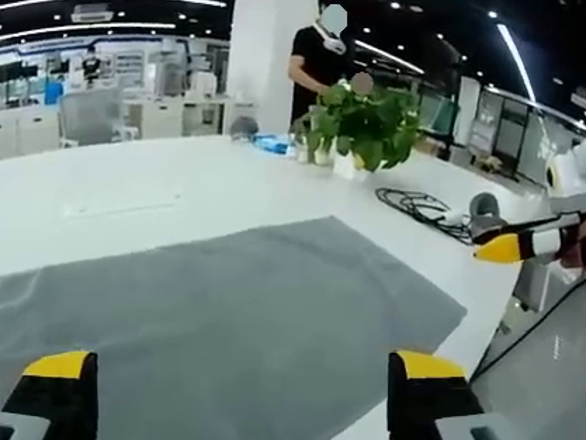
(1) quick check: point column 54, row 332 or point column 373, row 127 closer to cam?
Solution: point column 54, row 332
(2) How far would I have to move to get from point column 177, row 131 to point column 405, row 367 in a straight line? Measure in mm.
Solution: 2938 millimeters
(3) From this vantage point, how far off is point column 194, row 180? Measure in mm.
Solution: 689 millimeters
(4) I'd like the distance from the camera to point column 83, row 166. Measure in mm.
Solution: 682 millimeters
